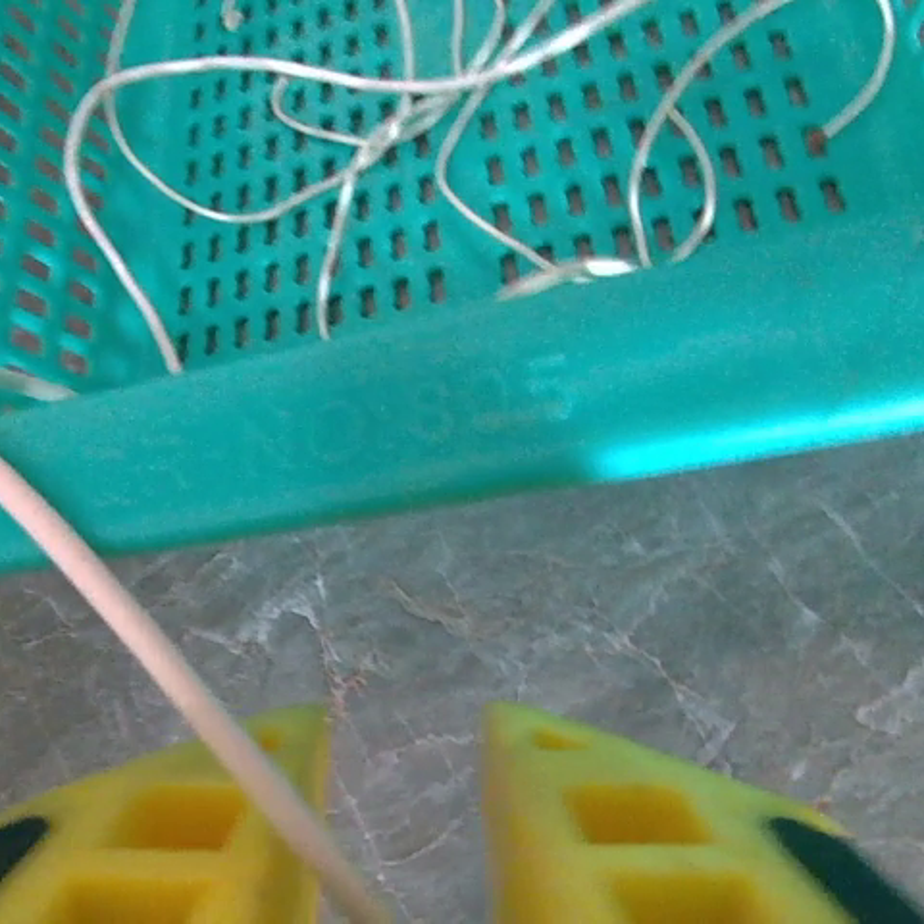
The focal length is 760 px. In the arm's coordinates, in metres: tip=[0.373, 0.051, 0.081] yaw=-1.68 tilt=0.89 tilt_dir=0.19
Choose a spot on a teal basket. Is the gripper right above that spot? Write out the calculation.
Teal basket: at (549, 405)
Spot straight below the gripper: (515, 747)
Gap right in the picture ≈ 0.027 m
Gap up in the picture ≈ 0.022 m
Picture right, in the arm's axes = (cos(yaw), sin(yaw)) = (cos(-1.68), sin(-1.68)) = (-0.109, -0.994)
Picture up, in the arm's axes = (-sin(yaw), cos(yaw)) = (0.994, -0.109)
Move = gap right * picture right + gap up * picture up = 0.027 * (-0.109, -0.994) + 0.022 * (0.994, -0.109) = (0.019, -0.029) m
New position = tip + move = (0.373, 0.051) + (0.019, -0.029) = (0.392, 0.022) m
Distance to move = sqrt(0.019^2 + (-0.029)^2) = 0.035 m
Lined up (within 0.02 m)? 0.035 >= 0.02, so no
